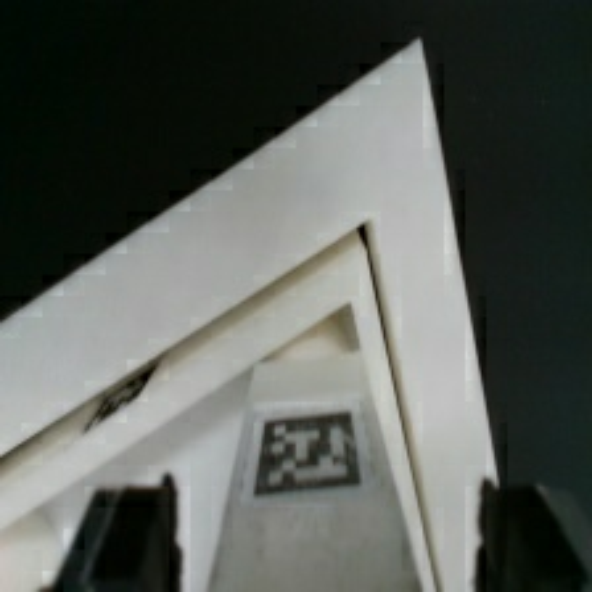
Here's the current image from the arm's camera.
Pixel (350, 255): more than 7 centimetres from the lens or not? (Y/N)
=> Y
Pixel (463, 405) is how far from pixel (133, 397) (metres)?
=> 0.091 metres
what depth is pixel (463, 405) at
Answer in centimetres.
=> 11.5 centimetres
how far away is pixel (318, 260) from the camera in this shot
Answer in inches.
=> 4.4 inches
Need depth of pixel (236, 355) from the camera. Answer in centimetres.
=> 11.4 centimetres
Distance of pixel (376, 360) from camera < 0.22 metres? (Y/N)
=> Y
